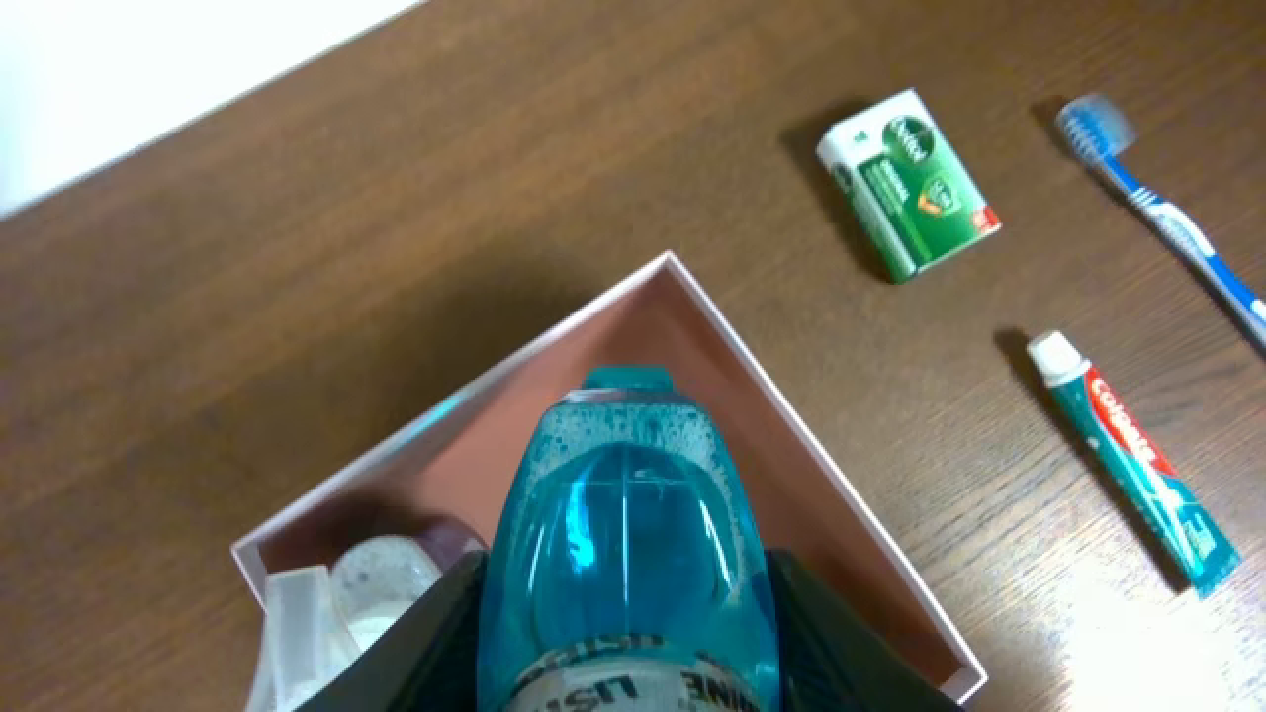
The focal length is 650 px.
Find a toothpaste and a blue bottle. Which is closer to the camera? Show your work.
Toothpaste: pixel (1140, 467), depth ~ 31.2 cm
Blue bottle: pixel (626, 610), depth ~ 7.0 cm
Depths: 7.0 < 31.2
Closer to the camera: blue bottle
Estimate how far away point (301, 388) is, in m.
0.33
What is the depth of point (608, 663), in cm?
6.6
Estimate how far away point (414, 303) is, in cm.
33.6
